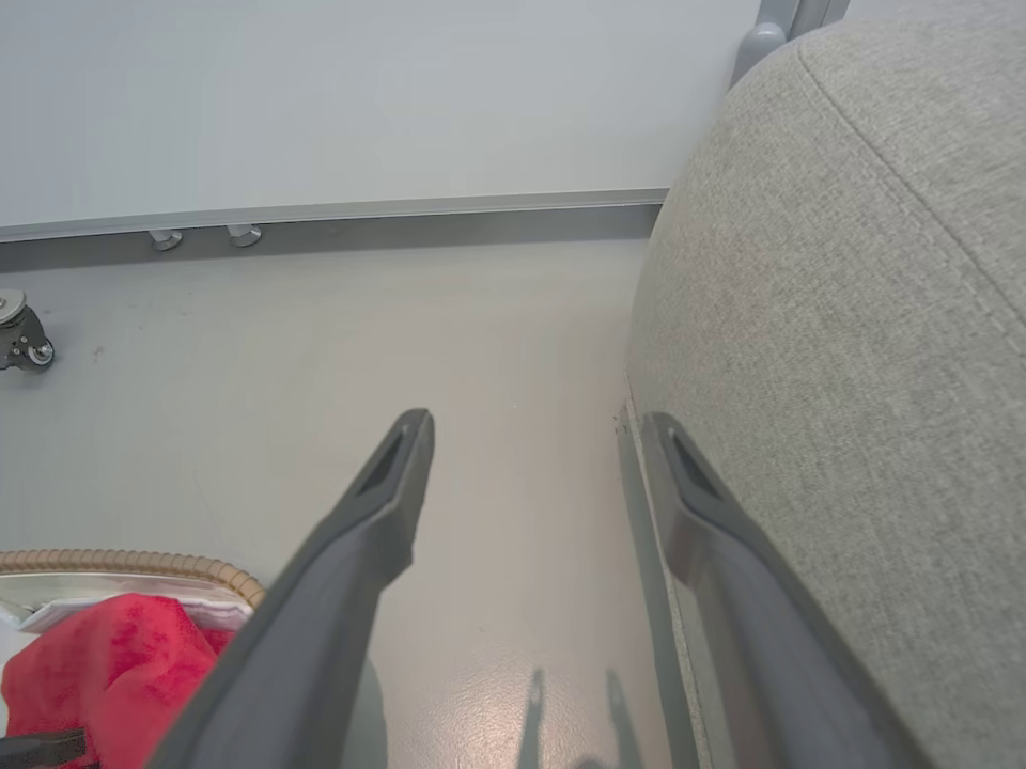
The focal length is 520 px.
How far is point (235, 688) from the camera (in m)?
0.06
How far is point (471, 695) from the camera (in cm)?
35.6
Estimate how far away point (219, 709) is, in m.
0.05
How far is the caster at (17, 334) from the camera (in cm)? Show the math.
True span ≈ 5.4 cm
Edges: (17, 313), (17, 366)
Span in pixels = 366 − 313 = 53 px
Depth = focal length × true span / span in pixels = 520 × 5.4 / 53 = 53.0 cm
